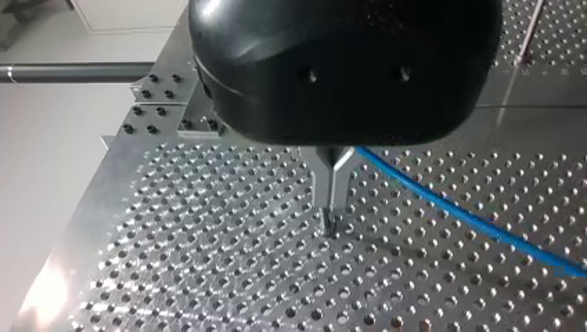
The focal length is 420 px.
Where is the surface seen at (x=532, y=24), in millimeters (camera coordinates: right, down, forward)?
(246, -163, 444)

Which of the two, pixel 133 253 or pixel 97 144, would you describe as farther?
pixel 97 144

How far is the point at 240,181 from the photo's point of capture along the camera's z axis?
419 mm

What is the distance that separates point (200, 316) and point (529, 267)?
10.31 inches

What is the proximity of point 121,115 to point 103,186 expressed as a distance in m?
1.292

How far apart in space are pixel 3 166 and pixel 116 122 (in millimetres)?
432

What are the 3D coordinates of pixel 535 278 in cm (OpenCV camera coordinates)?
(18.1, 7.6, 32.3)

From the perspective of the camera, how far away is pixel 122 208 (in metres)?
0.415

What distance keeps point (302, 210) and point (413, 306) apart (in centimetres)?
12.6

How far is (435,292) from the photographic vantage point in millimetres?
326

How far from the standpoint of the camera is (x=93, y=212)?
0.416m

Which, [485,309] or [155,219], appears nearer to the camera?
[485,309]

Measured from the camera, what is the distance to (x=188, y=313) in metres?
0.340

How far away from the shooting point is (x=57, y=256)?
0.389 meters

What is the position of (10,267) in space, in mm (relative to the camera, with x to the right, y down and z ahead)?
(-869, 267, 1270)

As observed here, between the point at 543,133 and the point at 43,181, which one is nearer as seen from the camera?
the point at 543,133

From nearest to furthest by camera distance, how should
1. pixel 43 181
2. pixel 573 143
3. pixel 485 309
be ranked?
pixel 485 309 < pixel 573 143 < pixel 43 181

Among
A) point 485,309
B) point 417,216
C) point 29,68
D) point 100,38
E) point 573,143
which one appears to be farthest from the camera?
point 100,38

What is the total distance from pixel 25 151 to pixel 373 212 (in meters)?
1.620

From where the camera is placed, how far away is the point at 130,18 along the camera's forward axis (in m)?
1.829

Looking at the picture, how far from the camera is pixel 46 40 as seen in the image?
6.442 feet

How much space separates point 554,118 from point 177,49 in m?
0.461

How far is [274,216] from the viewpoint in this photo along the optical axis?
391 mm
